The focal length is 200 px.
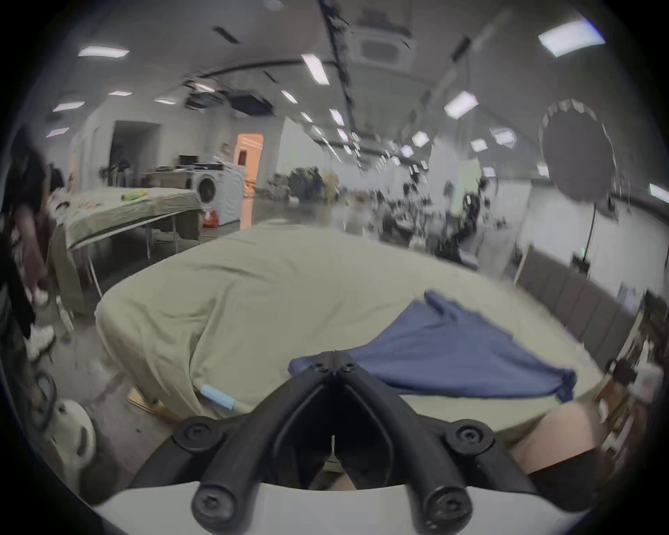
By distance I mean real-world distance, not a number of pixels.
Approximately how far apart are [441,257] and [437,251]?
0.176 metres

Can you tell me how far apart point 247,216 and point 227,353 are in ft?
11.634

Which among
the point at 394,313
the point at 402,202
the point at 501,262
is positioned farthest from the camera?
the point at 402,202

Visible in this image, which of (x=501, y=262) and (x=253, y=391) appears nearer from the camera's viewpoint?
(x=253, y=391)

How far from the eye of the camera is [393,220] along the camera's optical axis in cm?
418.5

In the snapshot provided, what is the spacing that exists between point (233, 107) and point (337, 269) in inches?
310.07

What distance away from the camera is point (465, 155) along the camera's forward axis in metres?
4.904

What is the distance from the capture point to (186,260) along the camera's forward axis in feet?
1.642

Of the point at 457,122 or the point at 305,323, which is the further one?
the point at 457,122

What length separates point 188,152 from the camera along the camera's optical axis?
5.079 metres

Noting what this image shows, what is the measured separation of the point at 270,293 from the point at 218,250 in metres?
0.322

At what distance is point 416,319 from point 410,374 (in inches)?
8.36

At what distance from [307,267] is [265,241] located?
273 millimetres

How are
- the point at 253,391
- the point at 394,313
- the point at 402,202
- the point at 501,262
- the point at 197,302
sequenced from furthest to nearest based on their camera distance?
the point at 402,202 → the point at 501,262 → the point at 394,313 → the point at 197,302 → the point at 253,391

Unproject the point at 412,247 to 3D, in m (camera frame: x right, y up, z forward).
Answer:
(1.495, 0.404, 3.612)

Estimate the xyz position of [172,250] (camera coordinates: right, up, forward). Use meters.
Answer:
(-1.592, 0.173, 1.527)

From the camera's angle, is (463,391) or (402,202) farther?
(402,202)

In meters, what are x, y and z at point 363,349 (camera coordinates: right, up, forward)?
(0.053, -0.149, 0.342)

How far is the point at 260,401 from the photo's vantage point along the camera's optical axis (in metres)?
0.210

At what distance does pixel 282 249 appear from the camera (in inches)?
30.05

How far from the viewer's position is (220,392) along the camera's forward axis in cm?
20.1

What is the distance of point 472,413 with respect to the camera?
8.79 inches

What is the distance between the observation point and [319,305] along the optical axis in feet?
1.503
